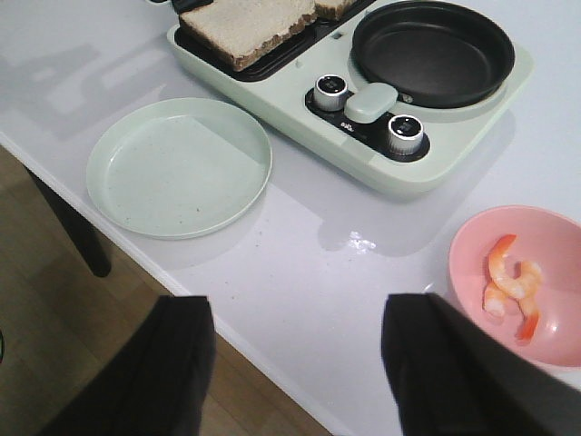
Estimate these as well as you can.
Q1. Estimate the distance between the camera and the spot at pixel (450,338).
A1. 9.3 cm.

Q2. For this photo, is the spot at pixel (366,375) or the spot at pixel (359,192) closer to the camera?
A2. The spot at pixel (366,375).

Q3. Do you think the spot at pixel (207,293) or the spot at pixel (83,340) is closer to the camera?
A3. The spot at pixel (207,293).

